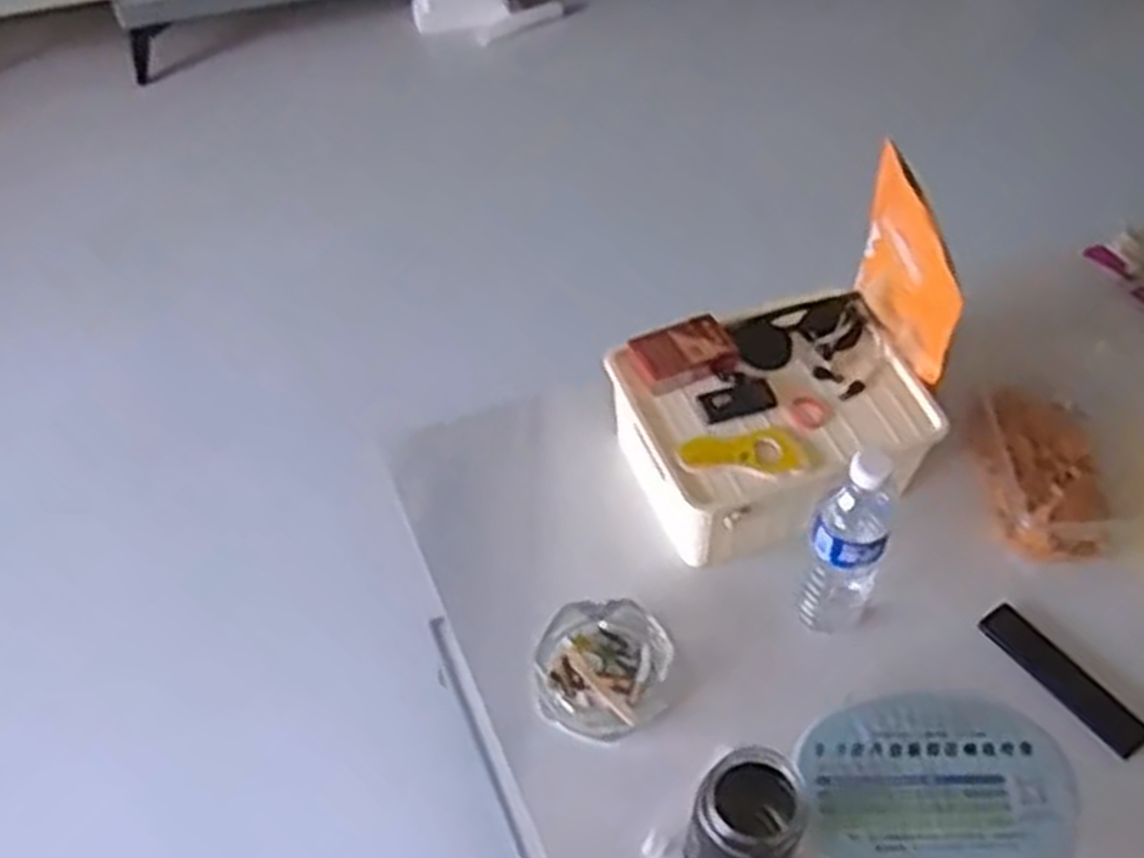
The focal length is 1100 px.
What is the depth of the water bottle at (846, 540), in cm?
90.1
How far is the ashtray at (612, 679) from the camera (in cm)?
90.7
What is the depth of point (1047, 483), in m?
1.02
